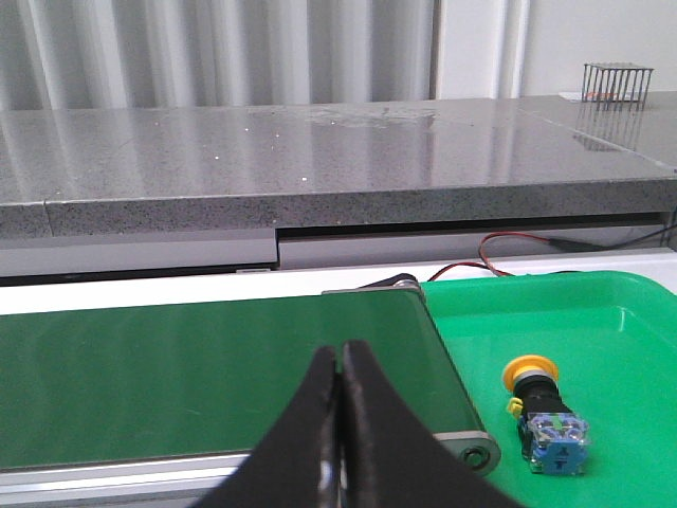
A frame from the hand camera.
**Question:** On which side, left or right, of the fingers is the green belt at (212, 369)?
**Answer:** left

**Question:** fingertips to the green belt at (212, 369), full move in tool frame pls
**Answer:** 8.1 centimeters to the left, 11.7 centimeters down, 17.7 centimeters forward

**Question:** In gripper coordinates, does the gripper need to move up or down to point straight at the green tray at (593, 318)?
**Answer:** down

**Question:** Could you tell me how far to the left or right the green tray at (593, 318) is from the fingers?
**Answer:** 23.8 centimeters to the right

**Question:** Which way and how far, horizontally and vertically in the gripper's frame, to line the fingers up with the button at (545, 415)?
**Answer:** 13.2 centimeters to the right, 15.4 centimeters down

